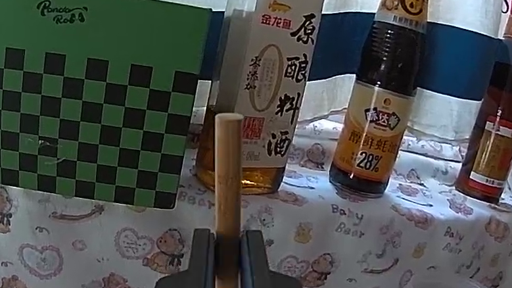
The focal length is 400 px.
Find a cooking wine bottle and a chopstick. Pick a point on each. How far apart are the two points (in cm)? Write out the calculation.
Cooking wine bottle: at (273, 19), depth ~ 27.5 cm
Chopstick: at (229, 123), depth ~ 10.3 cm
Offset in the image plane ~ 8.7 cm
Depth offset = 27.5 - 10.3 = 17.2 cm
Total distance = sqrt(offset in the image plane**2 + depth offset**2) = sqrt(8.7**2 + 17.2**2) = 19.3 cm
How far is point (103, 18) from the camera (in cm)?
22.1
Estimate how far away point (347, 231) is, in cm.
32.1
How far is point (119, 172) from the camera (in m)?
0.254
